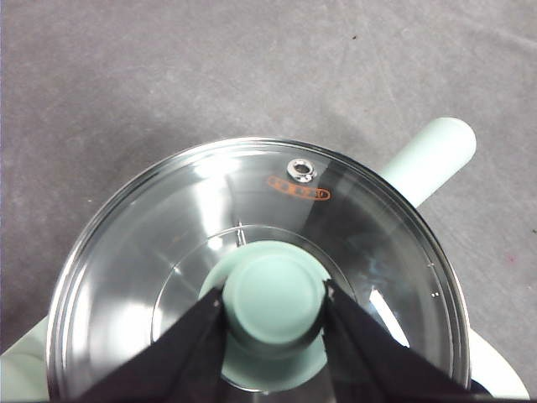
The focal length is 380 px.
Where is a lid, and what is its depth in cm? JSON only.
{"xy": [163, 238], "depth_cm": 17.1}
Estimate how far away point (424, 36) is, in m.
0.410
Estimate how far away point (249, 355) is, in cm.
11.2
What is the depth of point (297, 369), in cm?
11.6
